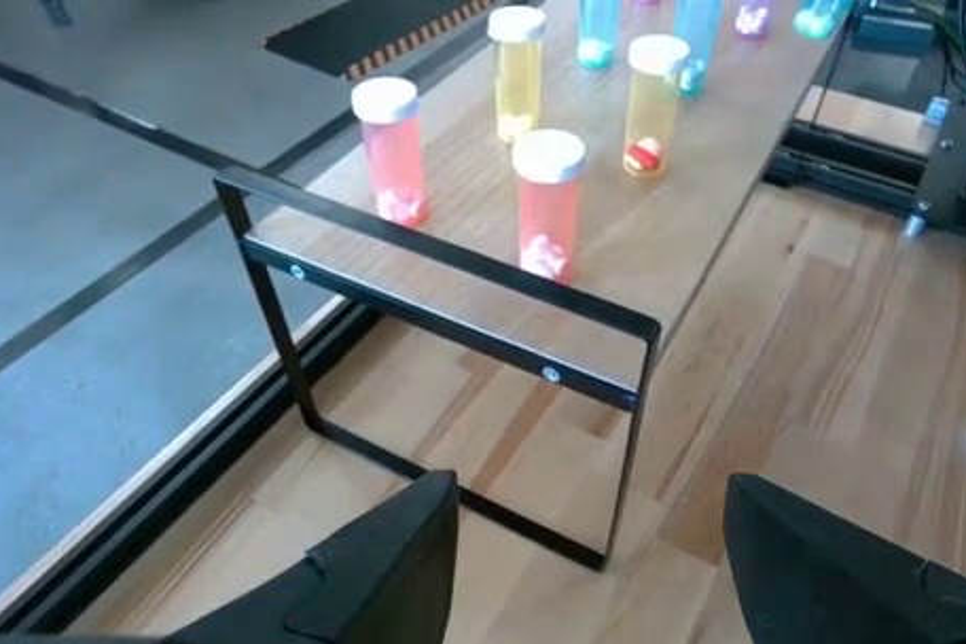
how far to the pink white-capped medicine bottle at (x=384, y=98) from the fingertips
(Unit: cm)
Roughly 22.9 centimeters.
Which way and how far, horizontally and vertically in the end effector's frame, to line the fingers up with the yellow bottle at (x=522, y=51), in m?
0.021 meters to the left; 0.096 meters up.
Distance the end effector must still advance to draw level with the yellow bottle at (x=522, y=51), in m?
Roughly 0.275 meters.
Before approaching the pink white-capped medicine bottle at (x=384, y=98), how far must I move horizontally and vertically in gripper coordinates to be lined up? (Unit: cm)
7.5 centimeters to the left; 7.1 centimeters up.
